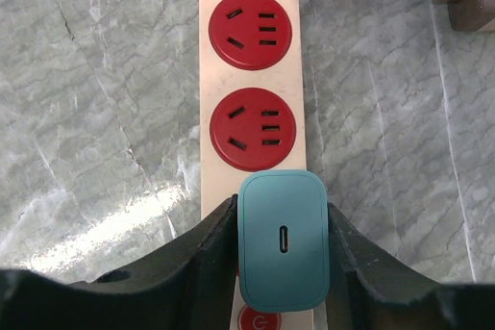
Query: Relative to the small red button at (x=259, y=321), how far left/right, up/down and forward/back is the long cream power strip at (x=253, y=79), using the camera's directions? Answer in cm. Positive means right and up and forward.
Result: -0.4, +10.1, +1.3
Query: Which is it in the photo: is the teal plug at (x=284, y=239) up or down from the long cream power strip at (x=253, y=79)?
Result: down
